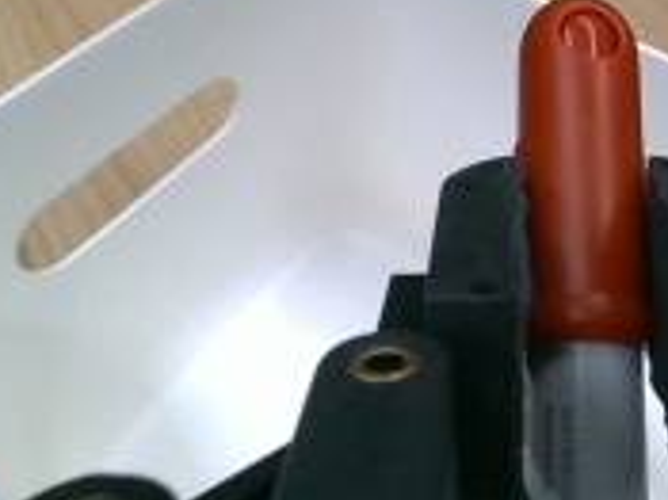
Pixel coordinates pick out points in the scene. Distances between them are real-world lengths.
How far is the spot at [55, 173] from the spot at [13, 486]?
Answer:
Straight line: 3.5 inches.
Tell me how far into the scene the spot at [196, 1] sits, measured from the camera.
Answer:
9.5 inches.
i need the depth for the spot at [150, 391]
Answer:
The spot at [150, 391] sits about 12.6 inches away.
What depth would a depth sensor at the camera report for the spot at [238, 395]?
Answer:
Its depth is about 12.8 inches.
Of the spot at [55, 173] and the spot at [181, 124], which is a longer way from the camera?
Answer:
I'd go with the spot at [181, 124].
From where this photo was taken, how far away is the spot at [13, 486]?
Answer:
The camera is 10.2 inches from the spot at [13, 486].
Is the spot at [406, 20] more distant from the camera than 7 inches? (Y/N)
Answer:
Y
